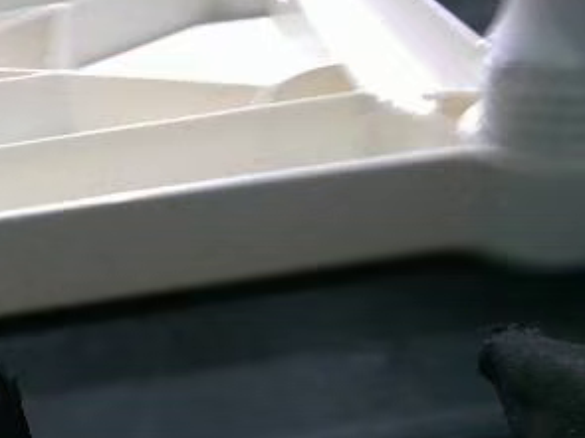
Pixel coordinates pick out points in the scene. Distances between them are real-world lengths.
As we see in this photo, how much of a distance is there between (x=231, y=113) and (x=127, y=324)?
69mm

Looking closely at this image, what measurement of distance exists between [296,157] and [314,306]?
0.166ft

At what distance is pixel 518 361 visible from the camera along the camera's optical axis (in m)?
0.100

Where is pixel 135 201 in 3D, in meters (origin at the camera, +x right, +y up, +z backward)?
(-0.041, 0.005, -0.211)

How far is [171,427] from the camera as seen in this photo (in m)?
0.180

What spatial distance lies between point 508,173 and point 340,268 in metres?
0.050

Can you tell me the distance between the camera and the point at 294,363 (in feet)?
0.646

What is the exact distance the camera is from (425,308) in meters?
0.211

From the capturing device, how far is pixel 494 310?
20.8 cm

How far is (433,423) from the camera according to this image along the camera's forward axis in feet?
0.583

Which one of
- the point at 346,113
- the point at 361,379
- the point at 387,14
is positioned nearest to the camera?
the point at 361,379

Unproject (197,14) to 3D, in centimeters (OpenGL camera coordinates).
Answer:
(-4.9, 10.3, -42.1)

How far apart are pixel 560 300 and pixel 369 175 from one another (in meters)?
0.057

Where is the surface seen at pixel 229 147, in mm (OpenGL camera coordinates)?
(-19, 21, -242)

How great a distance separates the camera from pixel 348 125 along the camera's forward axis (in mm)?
246

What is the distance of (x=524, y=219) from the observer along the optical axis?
8.46 inches

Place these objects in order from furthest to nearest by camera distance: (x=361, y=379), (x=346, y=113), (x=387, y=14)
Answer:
1. (x=387, y=14)
2. (x=346, y=113)
3. (x=361, y=379)

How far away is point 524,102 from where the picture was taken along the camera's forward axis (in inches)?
7.92

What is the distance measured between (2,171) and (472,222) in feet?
0.442

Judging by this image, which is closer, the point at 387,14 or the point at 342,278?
the point at 342,278

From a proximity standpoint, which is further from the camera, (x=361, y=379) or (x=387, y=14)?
(x=387, y=14)

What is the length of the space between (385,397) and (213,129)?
97mm
